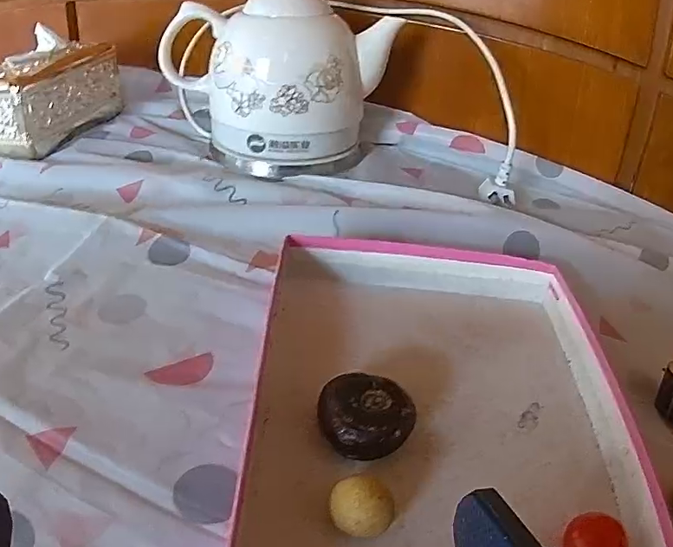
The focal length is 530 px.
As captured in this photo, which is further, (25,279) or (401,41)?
(401,41)

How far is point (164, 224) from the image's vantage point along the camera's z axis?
0.392 meters

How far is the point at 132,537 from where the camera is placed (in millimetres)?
186

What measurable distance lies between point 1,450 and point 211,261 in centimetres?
19.1

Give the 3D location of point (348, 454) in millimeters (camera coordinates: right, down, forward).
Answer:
(7, 80, 228)

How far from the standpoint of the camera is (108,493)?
20.1cm

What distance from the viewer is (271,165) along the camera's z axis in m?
0.487

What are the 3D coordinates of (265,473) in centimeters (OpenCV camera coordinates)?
(-3.0, 8.8, 22.1)

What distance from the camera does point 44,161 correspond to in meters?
0.509

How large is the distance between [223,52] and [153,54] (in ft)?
0.939

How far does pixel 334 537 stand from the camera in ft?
0.654

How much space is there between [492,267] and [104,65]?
1.638 feet

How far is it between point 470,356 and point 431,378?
0.034 meters

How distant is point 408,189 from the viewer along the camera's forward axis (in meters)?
0.437

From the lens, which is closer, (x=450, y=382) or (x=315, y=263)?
(x=450, y=382)

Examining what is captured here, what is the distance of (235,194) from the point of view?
0.436 metres

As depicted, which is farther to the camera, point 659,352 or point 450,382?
point 659,352

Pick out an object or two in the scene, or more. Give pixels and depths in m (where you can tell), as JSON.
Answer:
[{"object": "dark round fruit", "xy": [366, 415], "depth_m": 0.229}, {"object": "white electric kettle", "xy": [288, 82], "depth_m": 0.441}, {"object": "red fruit", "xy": [593, 545], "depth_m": 0.185}, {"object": "tissue box", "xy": [42, 99], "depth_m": 0.487}, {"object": "pink-rimmed tray", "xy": [268, 372]}, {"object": "small yellow ball", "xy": [362, 508], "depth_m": 0.191}]
